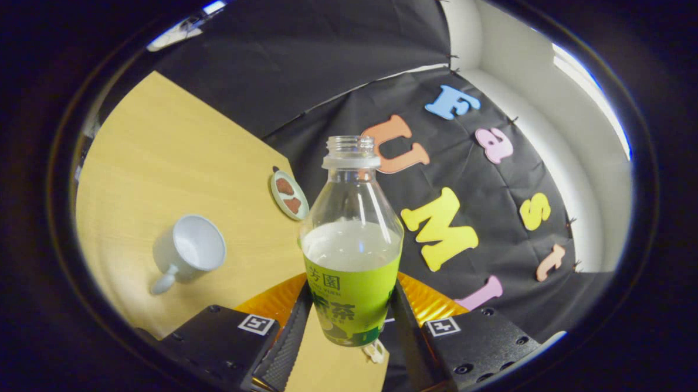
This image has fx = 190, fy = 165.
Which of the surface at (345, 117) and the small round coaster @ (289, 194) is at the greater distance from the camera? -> surface at (345, 117)
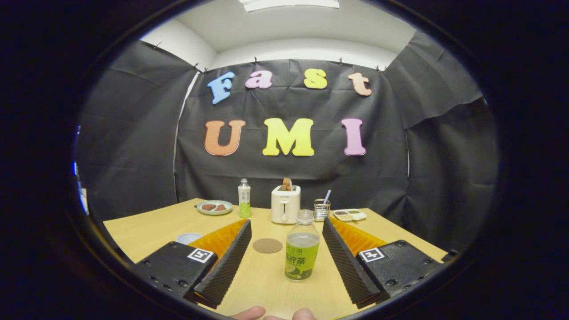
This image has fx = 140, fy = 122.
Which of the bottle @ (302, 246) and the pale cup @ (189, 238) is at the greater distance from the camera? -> pale cup
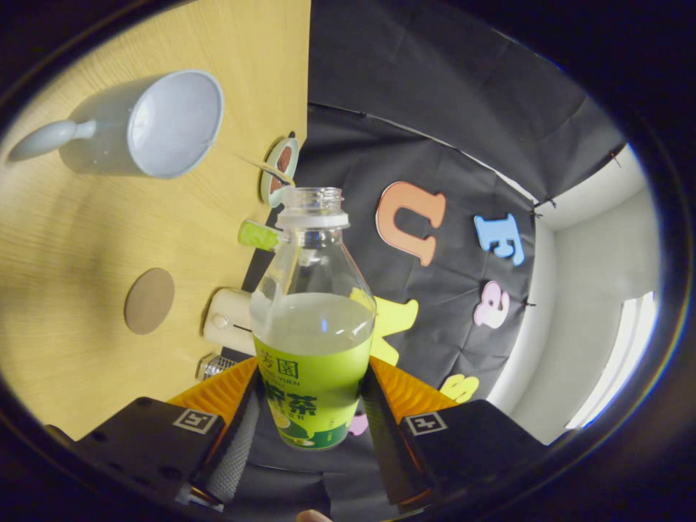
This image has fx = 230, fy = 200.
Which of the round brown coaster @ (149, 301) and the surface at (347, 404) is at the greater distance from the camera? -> round brown coaster @ (149, 301)
